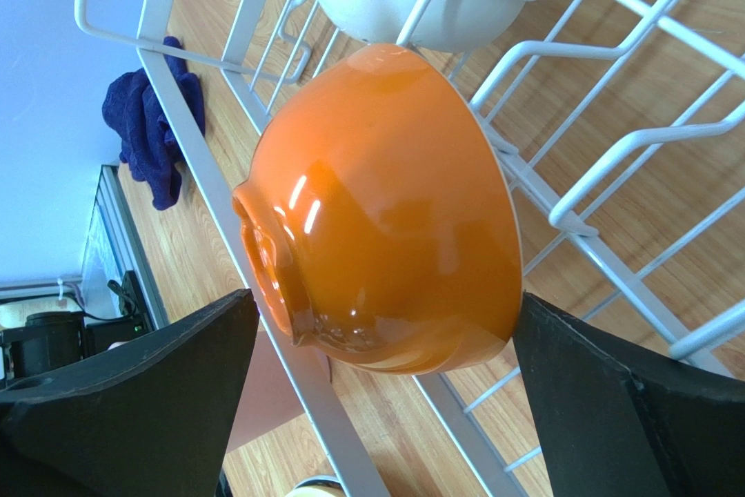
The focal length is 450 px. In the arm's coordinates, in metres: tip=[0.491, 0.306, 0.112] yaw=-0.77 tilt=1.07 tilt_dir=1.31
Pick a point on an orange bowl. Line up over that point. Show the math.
Orange bowl: at (372, 202)
Going straight down, the gripper lands at: (385, 298)
Error right in the image ≈ 0.024 m (measured in the arm's xy plane; from this camera angle, the point appears left of the landing spot)
Error up in the image ≈ 0.029 m
Image right, in the arm's axes = (cos(yaw), sin(yaw)) = (cos(-0.77), sin(-0.77)) = (0.718, -0.696)
Image up, in the arm's axes = (-sin(yaw), cos(yaw)) = (0.696, 0.718)
Move = error right × image right + error up × image up = 0.024 × (0.718, -0.696) + 0.029 × (0.696, 0.718) = (0.037, 0.004) m
Target = tip + move = (0.491, 0.306) + (0.037, 0.004) = (0.528, 0.310) m
Length of the move = √(0.037² + 0.004²) = 0.037 m
Already lined up (within 0.02 m)? 0.037 ≥ 0.02, so no
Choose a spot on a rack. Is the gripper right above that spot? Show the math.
Rack: at (348, 460)
Going straight down, the gripper lands at: (385, 298)
Error right in the image ≈ -0.009 m
Error up in the image ≈ -0.054 m
Image right, in the arm's axes = (cos(yaw), sin(yaw)) = (cos(-0.77), sin(-0.77)) = (0.718, -0.696)
Image up, in the arm's axes = (-sin(yaw), cos(yaw)) = (0.696, 0.718)
Move = error right × image right + error up × image up = -0.009 × (0.718, -0.696) + (-0.054) × (0.696, 0.718) = (-0.044, -0.033) m
Target = tip + move = (0.491, 0.306) + (-0.044, -0.033) = (0.447, 0.273) m
Length of the move = √((-0.044)² + (-0.033)²) = 0.055 m
Lined up (within 0.02 m)? 0.055 ≥ 0.02, so no
